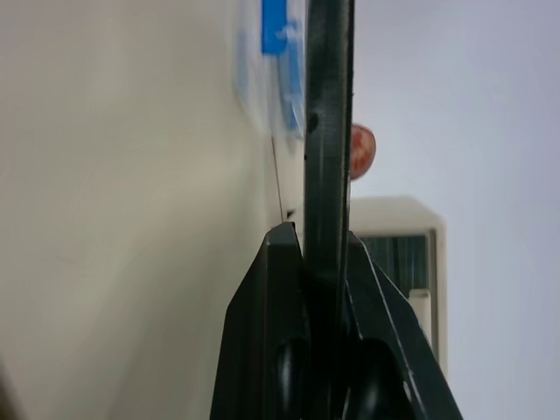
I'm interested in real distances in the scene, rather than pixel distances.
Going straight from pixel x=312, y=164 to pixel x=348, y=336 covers 3.1 centimeters.
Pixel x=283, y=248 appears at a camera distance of 7.5 centimeters.
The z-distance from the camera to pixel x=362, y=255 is 7.4 centimeters.
